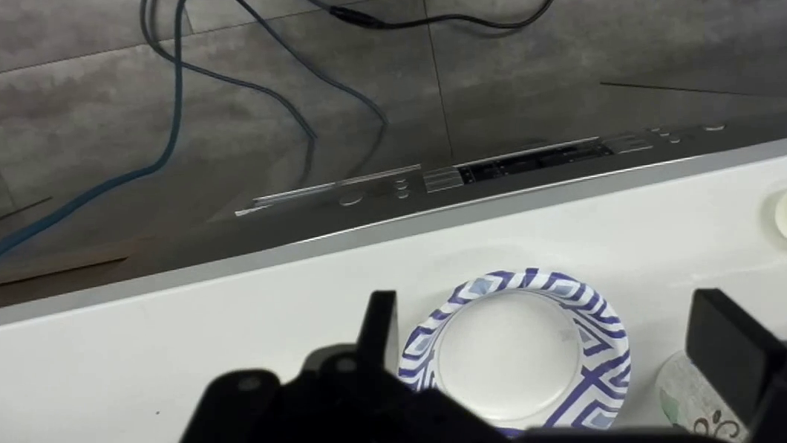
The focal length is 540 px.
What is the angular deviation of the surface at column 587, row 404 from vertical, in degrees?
approximately 32 degrees
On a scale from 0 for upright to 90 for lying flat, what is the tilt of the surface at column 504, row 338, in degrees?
approximately 89 degrees
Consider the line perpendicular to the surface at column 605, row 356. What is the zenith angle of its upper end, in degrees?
approximately 63 degrees
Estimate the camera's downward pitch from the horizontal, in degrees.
approximately 76 degrees
